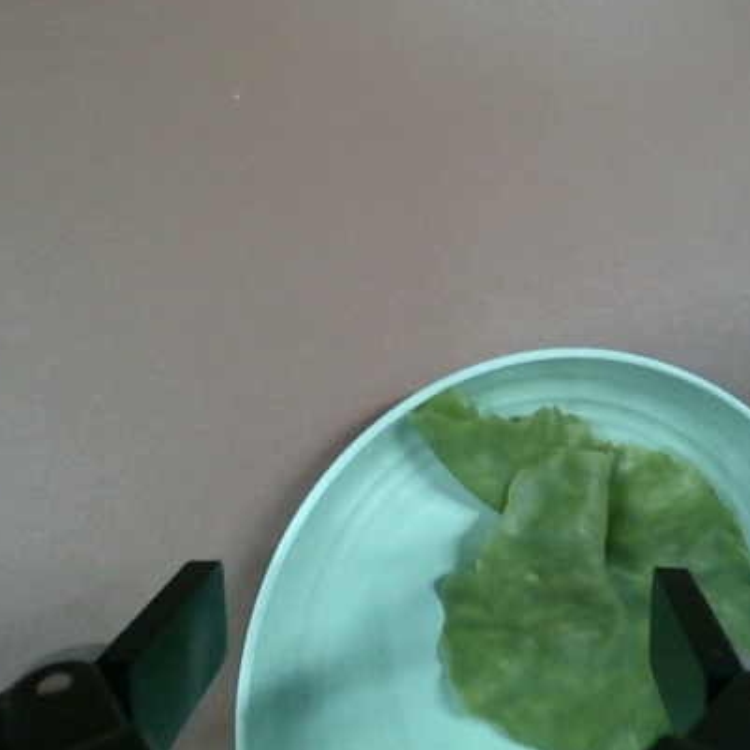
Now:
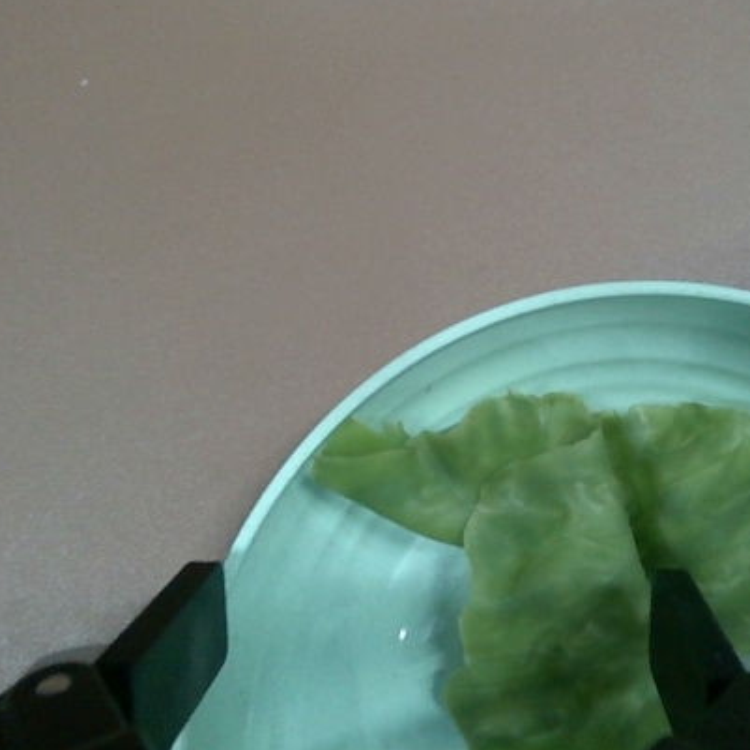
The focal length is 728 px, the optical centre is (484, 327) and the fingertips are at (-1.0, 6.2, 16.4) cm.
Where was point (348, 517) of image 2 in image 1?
[411, 461]
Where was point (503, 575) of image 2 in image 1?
[528, 520]
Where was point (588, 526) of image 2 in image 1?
[592, 508]
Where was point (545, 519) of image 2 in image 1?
[568, 494]
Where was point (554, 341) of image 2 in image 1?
[582, 380]
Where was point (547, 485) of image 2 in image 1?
[576, 473]
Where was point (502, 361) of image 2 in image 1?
[544, 383]
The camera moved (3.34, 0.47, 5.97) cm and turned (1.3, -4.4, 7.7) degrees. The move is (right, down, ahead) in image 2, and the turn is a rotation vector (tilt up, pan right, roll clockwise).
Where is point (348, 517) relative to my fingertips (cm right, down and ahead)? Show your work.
Same point in image 1: (411, 461)
Lens distortion: small
Corrected for the turn = (411, 461) rotated by (-1.3, 4.4, -7.7) degrees = (486, 482)
Shift in x = 486 − 348 = 138 px
Pixels from centre = 486 − 484 = 2 px
Depth = (focal length × move right − pixels from centre × move ahead) ÷ shift = (728 × 3.34 − 2 × 5.97) ÷ 138 = (2431.52 − 11.94) ÷ 138 = 2419.58 ÷ 138 = 17.5 cm
Right of the camera = (x − centre x) × depth ÷ focal length = (348 − 484) × 17.5 ÷ 728 = -3.3 cm
Down from the camera = (y − centre y) × depth ÷ focal length = (517 − 327) × 17.5 ÷ 728 = 4.6 cm
Offset = (right, down, depth) − fingertips = (-3.3, 4.6, 17.5) − (-1.0, 6.2, 16.4) = (-2.3, -1.6, 1.1) cm
Between the fingers? maybe
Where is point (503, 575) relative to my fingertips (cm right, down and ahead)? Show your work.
Same point in image 1: (528, 520)
Lens distortion: small
Corrected for the turn = (528, 520) rotated by (-1.3, 4.4, -7.7) degrees = (612, 528)
Shift in x = 612 − 503 = 109 px
Pixels from centre = 612 − 484 = 128 px
Depth = (focal length × move right − pixels from centre × move ahead) ÷ shift = (728 × 3.34 − 128 × 5.97) ÷ 109 = (2431.52 − 764.16) ÷ 109 = 1667.36 ÷ 109 = 15.3 cm
Right of the camera = (x − centre x) × depth ÷ focal length = (503 − 484) × 15.3 ÷ 728 = 0.4 cm
Down from the camera = (y − centre y) × depth ÷ focal length = (575 − 327) × 15.3 ÷ 728 = 5.2 cm
Offset = (right, down, depth) − fingertips = (0.4, 5.2, 15.3) − (-1.0, 6.2, 16.4) = (1.4, -1.0, -1.1) cm
Between the fingers? maybe
